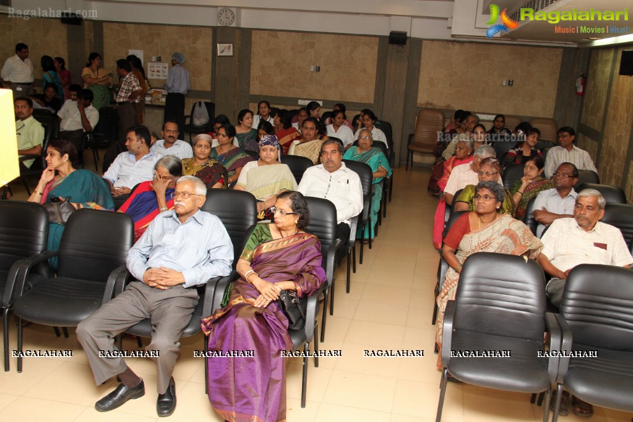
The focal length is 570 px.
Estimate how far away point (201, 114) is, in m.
9.062
